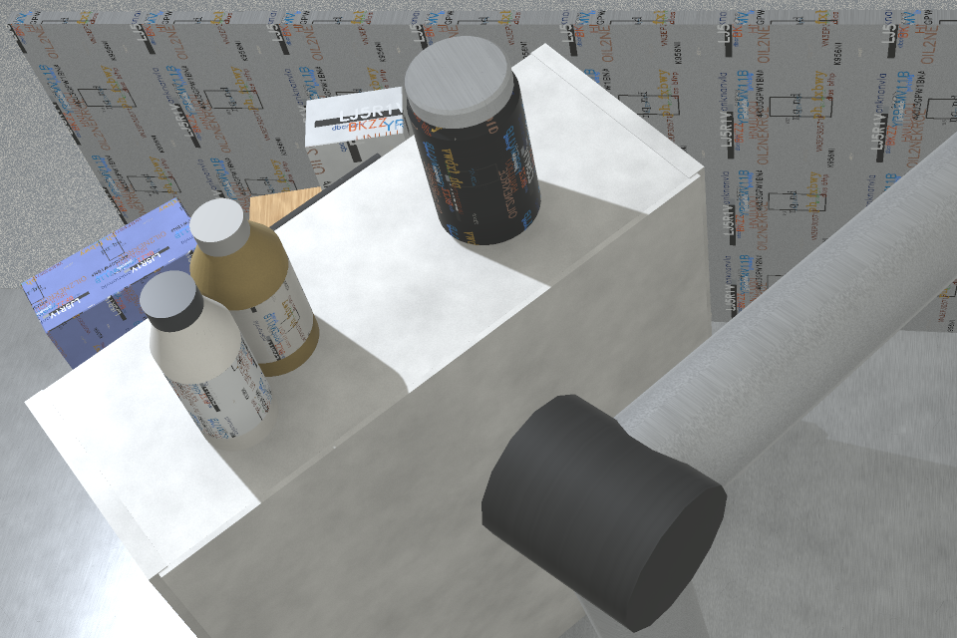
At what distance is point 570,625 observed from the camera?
119.6 cm

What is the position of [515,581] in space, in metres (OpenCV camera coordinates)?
(0.028, 0.200, 1.071)

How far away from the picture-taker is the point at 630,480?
19.33 inches

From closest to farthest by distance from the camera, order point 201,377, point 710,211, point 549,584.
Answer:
point 201,377 → point 549,584 → point 710,211

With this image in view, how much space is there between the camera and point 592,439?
505mm

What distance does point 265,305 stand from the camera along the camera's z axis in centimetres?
78.5

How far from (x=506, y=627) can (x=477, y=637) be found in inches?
1.34

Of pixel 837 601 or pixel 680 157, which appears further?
pixel 837 601

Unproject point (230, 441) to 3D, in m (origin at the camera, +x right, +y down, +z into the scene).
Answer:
(-0.141, 0.070, 0.803)

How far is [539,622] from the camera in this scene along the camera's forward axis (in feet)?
3.771

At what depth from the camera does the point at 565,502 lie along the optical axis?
0.494m

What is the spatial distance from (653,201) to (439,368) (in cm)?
17.1

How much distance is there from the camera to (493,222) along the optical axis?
843 millimetres

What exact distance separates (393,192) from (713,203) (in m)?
0.834

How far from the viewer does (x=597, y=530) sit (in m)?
0.487

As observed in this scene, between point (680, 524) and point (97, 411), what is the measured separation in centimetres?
46.5

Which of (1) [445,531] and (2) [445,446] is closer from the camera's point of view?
(2) [445,446]
